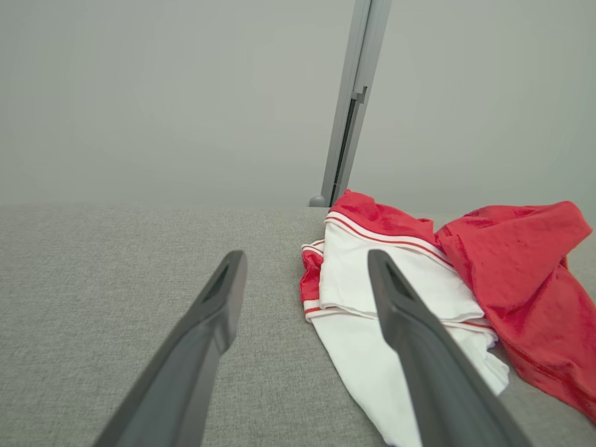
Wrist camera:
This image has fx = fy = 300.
(1) What's the depth of the spot at pixel (283, 192) in this frame? Answer in a sentence.
Solution: Measured from the camera, the spot at pixel (283, 192) is 75.2cm away.
(2) Tell me which of the spot at pixel (41, 427) and the spot at pixel (192, 48) is more distant from the lens. Answer in a sentence.
Solution: Seen from the camera, of the spot at pixel (41, 427) and the spot at pixel (192, 48) the further one is the spot at pixel (192, 48).
(3) What distance is the spot at pixel (227, 321) from the camera at? Answer in a sentence.
Solution: The depth of the spot at pixel (227, 321) is 8.1cm.
(4) Measure the straight-line distance from the spot at pixel (339, 99) to the spot at pixel (190, 425). Answer in a sentence.
Solution: The vector from the spot at pixel (339, 99) to the spot at pixel (190, 425) has a length of 69.1cm.
